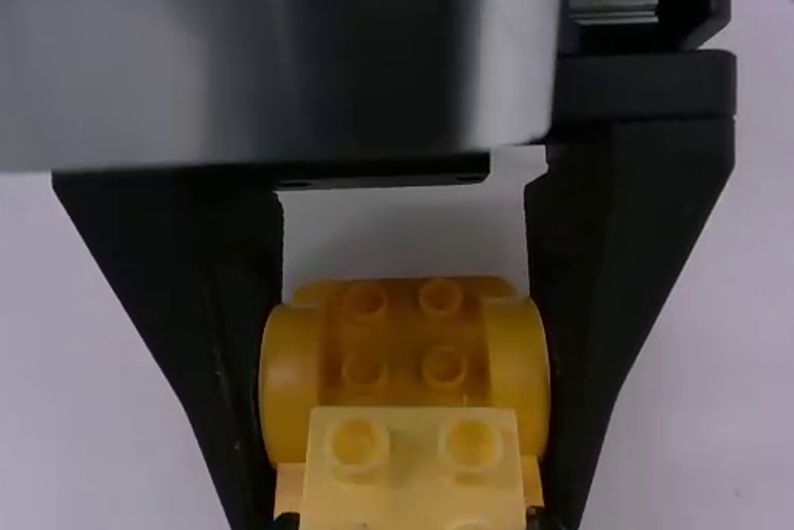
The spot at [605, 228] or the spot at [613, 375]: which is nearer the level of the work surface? the spot at [613, 375]
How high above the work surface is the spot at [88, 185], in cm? 7.1 centimeters
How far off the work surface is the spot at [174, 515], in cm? 0.0 centimeters
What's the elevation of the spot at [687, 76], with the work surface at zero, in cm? 8.0 centimeters
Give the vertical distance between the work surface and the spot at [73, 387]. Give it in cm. 0.0 centimeters
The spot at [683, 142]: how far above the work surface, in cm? 7.4 centimeters
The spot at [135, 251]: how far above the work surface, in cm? 6.2 centimeters
